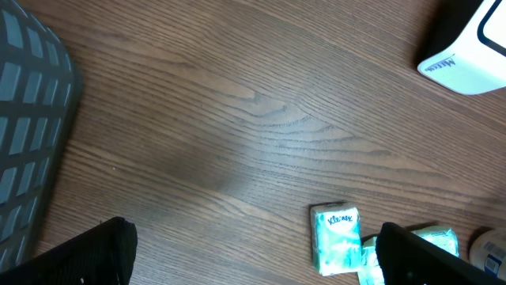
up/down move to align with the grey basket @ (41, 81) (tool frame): 3.1 cm up
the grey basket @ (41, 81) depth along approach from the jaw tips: 11.4 cm
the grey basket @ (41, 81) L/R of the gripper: left
